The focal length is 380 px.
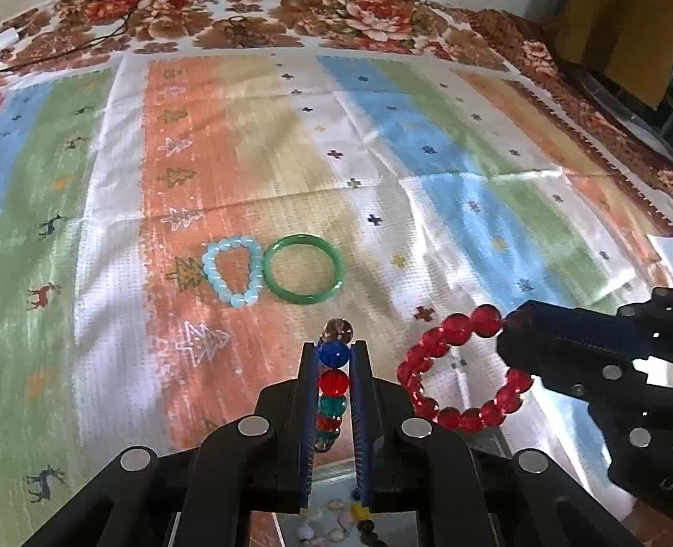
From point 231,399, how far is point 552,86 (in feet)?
3.687

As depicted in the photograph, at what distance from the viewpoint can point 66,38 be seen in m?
0.547

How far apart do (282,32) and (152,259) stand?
0.638 meters

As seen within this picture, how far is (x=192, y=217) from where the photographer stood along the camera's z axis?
0.347 m

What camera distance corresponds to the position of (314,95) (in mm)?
538

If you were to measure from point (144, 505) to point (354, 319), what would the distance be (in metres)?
0.266

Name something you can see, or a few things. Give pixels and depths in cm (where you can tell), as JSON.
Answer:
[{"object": "round-bead bracelet", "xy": [457, 368]}, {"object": "pale blue bracelet", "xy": [233, 270]}, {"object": "cloth", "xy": [18, 239], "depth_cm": 28.1}]

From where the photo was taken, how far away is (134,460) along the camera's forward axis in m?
0.063

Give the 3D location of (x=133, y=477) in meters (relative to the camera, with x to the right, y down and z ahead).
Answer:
(-0.039, 0.040, 0.059)

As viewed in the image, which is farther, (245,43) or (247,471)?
(245,43)

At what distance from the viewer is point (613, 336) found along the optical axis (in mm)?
111

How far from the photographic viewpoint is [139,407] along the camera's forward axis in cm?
22.7

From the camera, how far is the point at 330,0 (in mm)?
773

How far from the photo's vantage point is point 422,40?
32.11 inches

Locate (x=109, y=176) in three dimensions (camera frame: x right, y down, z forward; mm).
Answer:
(-253, -106, 359)

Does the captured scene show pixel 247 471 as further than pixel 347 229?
No

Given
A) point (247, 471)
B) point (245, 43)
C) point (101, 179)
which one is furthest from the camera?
point (245, 43)
